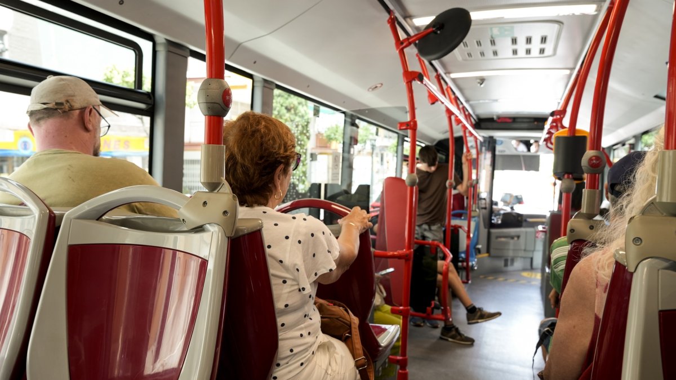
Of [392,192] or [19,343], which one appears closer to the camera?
[19,343]

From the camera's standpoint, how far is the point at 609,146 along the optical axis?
26.5 ft

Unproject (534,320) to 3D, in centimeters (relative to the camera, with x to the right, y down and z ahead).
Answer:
(210, 140, 500)

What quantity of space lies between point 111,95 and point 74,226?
1.41 metres

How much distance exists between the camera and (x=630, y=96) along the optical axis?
15.6ft

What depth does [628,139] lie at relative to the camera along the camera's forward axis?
260 inches

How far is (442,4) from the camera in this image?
2930mm

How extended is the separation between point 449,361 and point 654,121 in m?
3.73

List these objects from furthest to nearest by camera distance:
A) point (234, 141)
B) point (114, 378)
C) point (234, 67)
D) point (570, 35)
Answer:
point (570, 35) → point (234, 67) → point (234, 141) → point (114, 378)

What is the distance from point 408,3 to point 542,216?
6.49 metres

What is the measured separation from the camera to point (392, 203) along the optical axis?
3.88 metres

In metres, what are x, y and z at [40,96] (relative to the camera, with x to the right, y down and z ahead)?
(-1.03, -0.32, 1.61)

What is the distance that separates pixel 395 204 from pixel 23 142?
2633 mm

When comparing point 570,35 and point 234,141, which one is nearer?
point 234,141

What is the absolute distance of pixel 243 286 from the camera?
0.95 metres

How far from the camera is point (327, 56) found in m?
3.27

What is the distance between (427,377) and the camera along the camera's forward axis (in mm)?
3416

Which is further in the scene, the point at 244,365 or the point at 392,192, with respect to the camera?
the point at 392,192

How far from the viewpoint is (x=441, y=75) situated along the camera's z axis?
462 cm

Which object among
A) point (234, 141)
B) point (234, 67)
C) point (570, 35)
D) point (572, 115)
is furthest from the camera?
point (570, 35)

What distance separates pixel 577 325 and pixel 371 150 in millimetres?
2651

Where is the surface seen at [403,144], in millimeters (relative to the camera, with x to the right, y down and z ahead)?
(676, -474, 4852)

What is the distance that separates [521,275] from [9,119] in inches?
288
